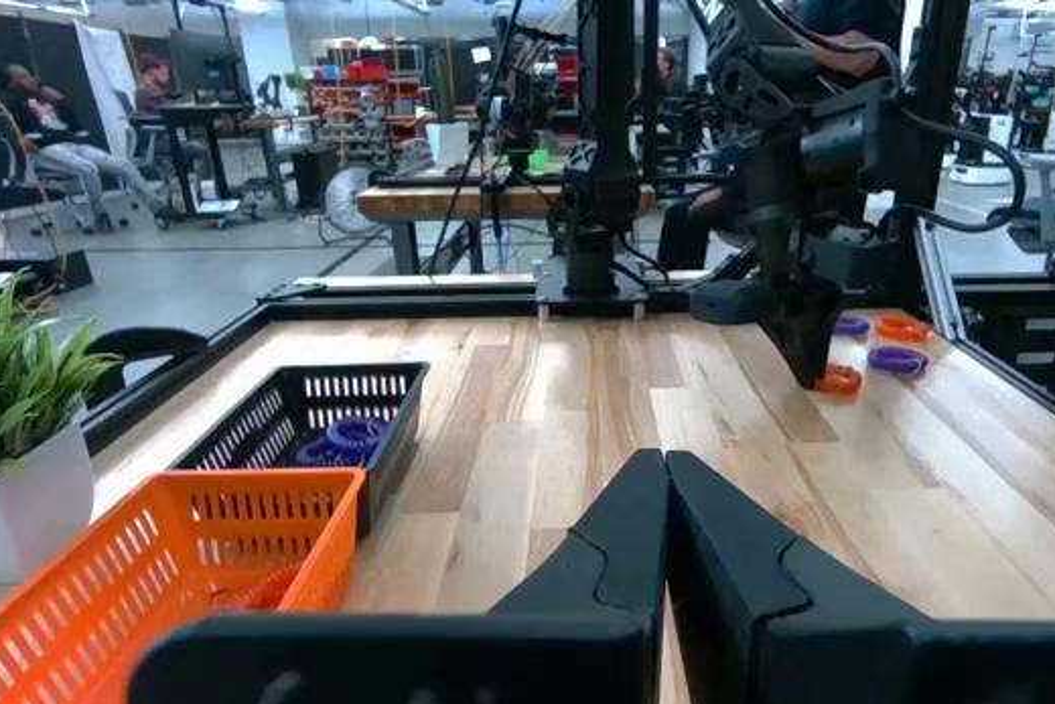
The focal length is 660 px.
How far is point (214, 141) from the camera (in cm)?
371.0
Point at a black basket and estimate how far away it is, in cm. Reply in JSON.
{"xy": [309, 396], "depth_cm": 48.7}
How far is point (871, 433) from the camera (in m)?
0.49
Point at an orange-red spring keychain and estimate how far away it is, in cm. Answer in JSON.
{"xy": [840, 382], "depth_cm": 55.8}
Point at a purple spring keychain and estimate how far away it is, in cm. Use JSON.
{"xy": [899, 362], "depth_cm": 60.4}
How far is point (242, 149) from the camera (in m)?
3.98
